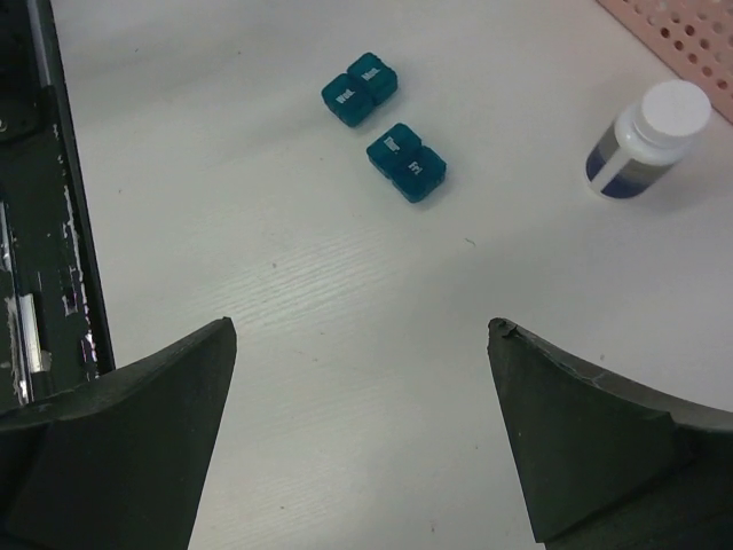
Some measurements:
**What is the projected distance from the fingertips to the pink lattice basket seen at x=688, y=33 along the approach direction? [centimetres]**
27.2 cm

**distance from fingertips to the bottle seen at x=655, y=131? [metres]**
0.237 m

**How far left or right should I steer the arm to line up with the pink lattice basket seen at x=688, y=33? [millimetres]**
right: 247 mm

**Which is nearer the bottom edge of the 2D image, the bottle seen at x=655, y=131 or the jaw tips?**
the jaw tips

